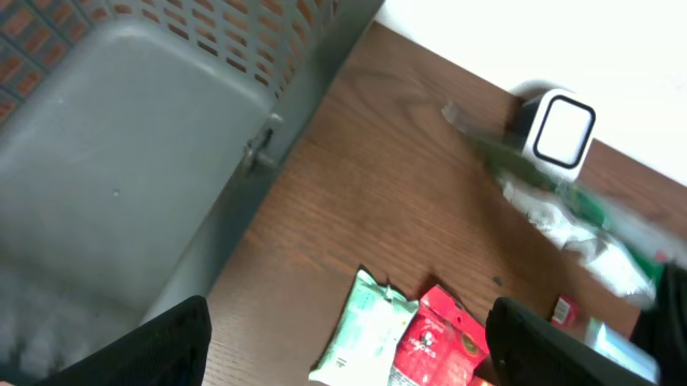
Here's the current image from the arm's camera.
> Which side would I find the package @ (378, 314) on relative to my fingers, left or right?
Relative to the end effector, the package @ (378, 314) falls on the right.
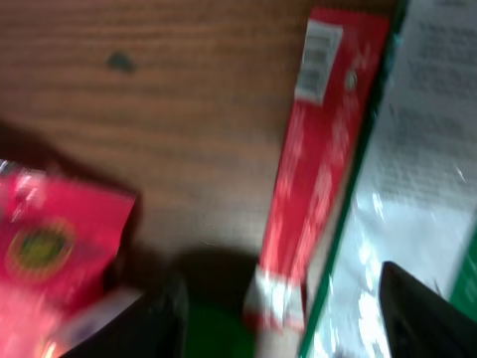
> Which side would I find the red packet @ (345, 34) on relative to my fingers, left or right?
Relative to the end effector, the red packet @ (345, 34) falls on the right.
